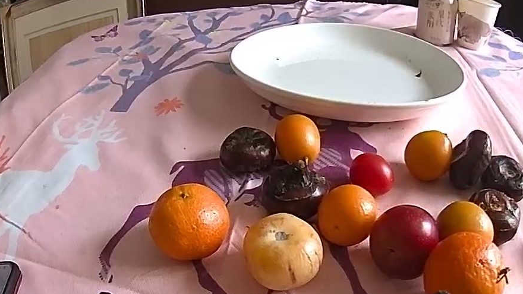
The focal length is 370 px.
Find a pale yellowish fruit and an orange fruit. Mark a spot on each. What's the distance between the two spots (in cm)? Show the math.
Pale yellowish fruit: at (282, 247), depth: about 17.9 cm
Orange fruit: at (189, 223), depth: about 19.2 cm
Difference in the image plane: about 5.0 cm
Depth difference = 19.2 - 17.9 = 1.3 cm
Total distance = sqrt(difference in the image plane^2 + depth difference^2) = sqrt(5.0^2 + 1.3^2) = 5.2 cm
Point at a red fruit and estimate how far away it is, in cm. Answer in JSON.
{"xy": [404, 236], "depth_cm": 17.9}
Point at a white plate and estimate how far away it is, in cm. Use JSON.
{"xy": [328, 70], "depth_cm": 40.0}
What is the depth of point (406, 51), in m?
0.425
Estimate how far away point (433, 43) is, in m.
0.504
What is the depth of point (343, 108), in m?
0.283
